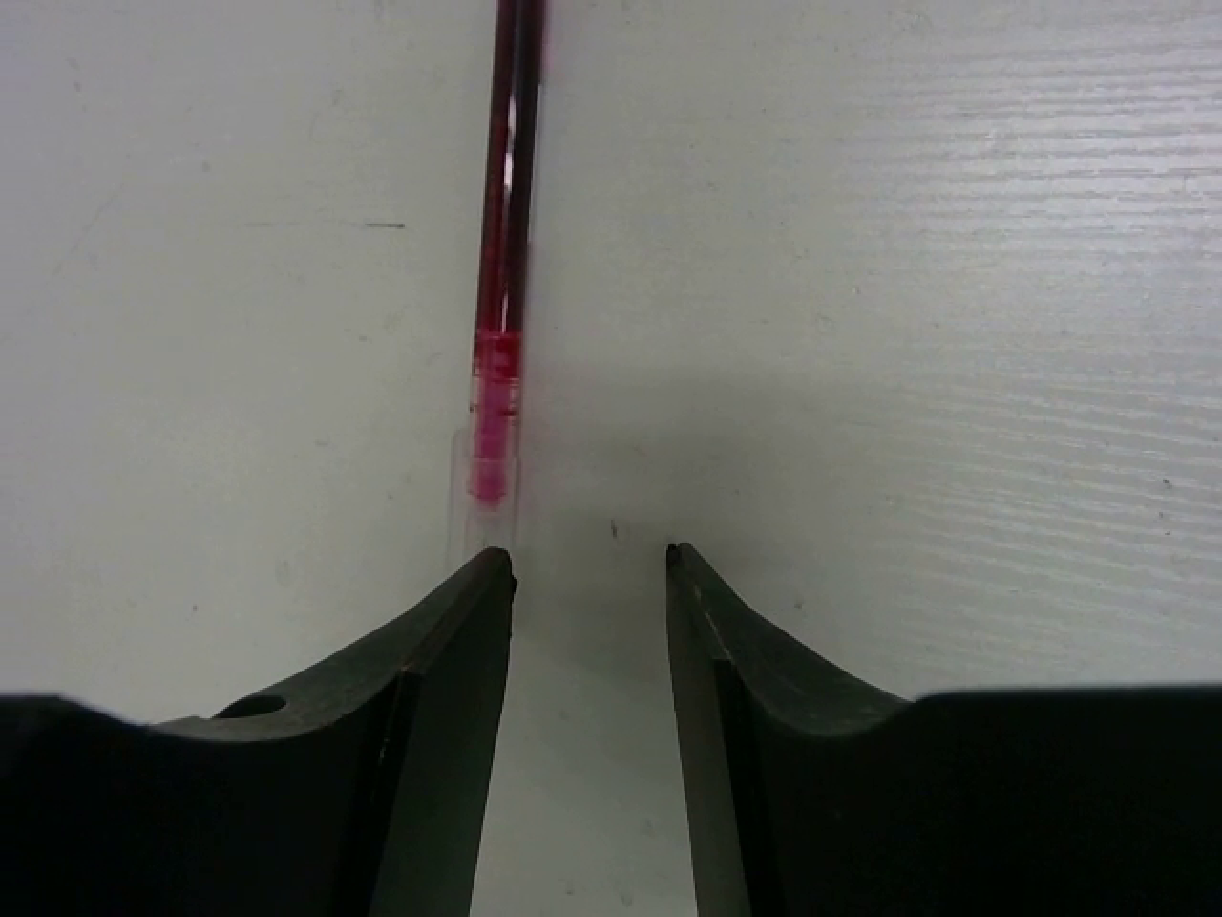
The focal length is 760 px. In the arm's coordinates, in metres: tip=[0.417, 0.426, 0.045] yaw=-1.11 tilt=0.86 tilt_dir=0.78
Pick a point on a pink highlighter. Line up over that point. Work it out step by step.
Pink highlighter: pixel (482, 472)
Spot straight below the gripper: (595, 557)
Gap right in the image ~ -0.024 m
Gap up in the image ~ 0.017 m
Image right, in the arm's axes = (cos(yaw), sin(yaw)) = (cos(-1.11), sin(-1.11)) = (0.445, -0.896)
Image up, in the arm's axes = (-sin(yaw), cos(yaw)) = (0.896, 0.445)
Move = gap right * image right + gap up * image up = -0.024 * (0.445, -0.896) + 0.017 * (0.896, 0.445) = (0.005, 0.029) m
New position = tip + move = (0.417, 0.426) + (0.005, 0.029) = (0.422, 0.455) m
Length of the move = sqrt(0.005**2 + 0.029**2) = 0.029 m
Lined up to begin with (within 0.02 m)? 0.029 >= 0.02, so no
